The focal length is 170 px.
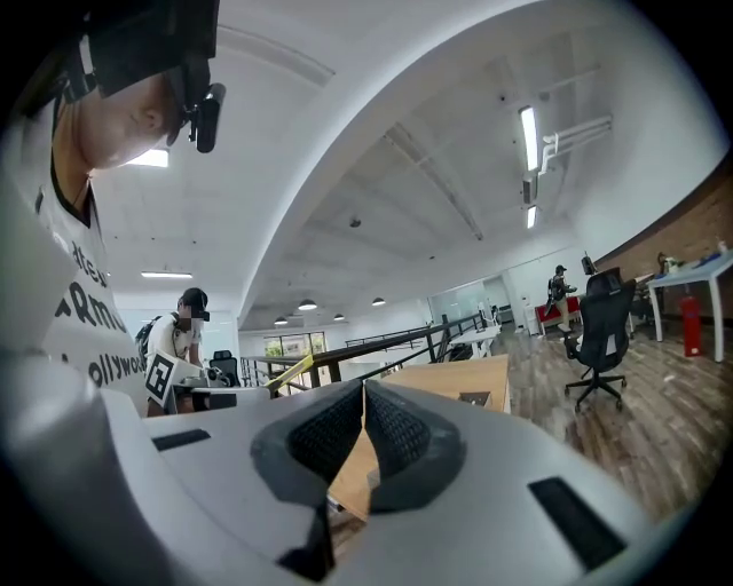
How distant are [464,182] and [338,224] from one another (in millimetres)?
2737

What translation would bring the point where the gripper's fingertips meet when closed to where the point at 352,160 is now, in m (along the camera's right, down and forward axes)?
(-0.080, -0.929, 0.840)

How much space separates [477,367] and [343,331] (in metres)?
5.475

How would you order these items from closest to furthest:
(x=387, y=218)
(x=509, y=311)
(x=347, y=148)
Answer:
1. (x=347, y=148)
2. (x=387, y=218)
3. (x=509, y=311)

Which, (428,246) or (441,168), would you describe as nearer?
(441,168)

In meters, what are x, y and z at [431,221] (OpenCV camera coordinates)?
(1.631, -1.883, 3.977)

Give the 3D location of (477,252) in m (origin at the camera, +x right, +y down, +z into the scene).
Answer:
(3.655, -1.464, 5.044)

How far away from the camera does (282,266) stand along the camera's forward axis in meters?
4.538

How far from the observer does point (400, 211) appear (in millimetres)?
3510

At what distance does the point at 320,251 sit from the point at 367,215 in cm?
162.6

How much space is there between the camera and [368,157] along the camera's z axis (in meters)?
2.164

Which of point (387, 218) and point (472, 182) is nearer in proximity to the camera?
point (472, 182)

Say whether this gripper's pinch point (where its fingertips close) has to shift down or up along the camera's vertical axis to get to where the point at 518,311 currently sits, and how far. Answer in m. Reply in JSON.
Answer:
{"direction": "down", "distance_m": 0.404}

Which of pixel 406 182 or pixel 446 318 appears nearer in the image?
pixel 406 182

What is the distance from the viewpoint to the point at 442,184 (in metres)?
2.757

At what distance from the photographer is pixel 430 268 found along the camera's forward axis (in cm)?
573.0

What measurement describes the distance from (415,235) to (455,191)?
1.727 m

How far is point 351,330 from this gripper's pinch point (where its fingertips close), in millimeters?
6054

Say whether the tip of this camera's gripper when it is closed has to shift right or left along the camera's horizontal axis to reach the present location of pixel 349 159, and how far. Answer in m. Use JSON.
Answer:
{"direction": "left", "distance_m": 0.094}

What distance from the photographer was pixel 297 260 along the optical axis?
453.1 cm

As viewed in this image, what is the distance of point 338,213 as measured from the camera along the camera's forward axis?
3312 millimetres

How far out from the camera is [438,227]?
4.274 m

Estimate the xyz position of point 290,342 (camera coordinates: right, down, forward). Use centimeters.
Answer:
(-262.1, 160.1, 565.0)

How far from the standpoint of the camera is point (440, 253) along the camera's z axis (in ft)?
18.632

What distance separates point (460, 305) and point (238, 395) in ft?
19.536

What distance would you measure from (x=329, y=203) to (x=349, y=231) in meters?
1.060

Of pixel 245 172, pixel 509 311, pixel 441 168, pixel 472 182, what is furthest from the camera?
pixel 509 311
